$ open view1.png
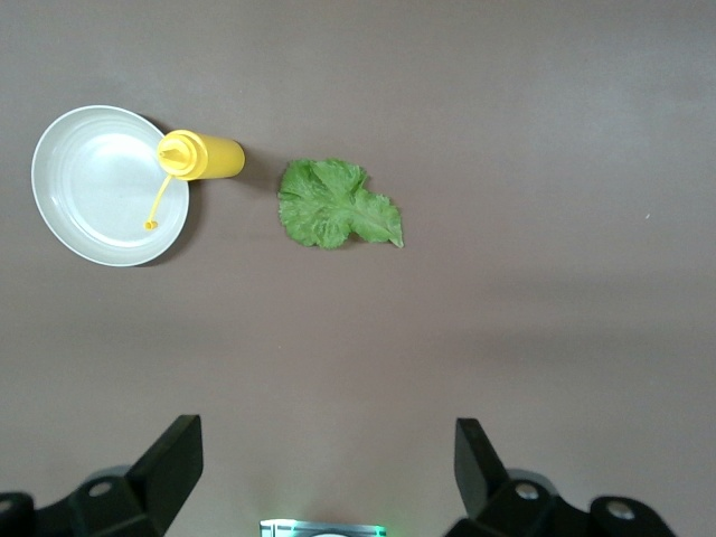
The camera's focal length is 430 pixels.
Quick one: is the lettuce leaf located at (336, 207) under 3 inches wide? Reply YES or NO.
NO

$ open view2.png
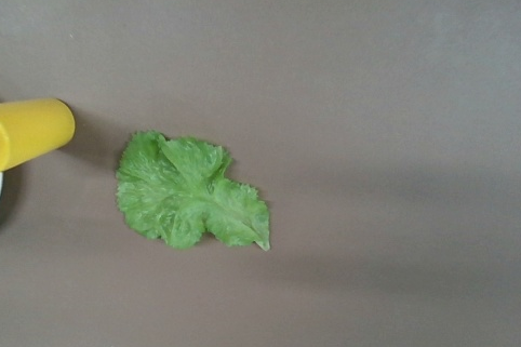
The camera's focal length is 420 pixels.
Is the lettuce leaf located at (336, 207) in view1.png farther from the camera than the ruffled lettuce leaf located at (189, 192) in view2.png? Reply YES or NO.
YES

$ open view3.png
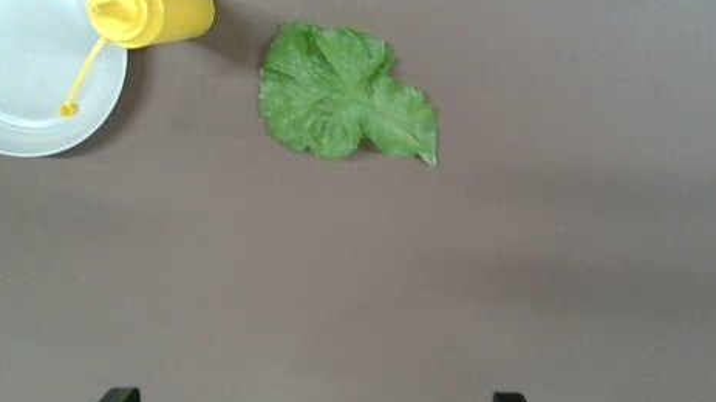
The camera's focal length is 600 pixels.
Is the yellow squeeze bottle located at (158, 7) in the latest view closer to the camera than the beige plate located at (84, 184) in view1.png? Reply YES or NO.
YES

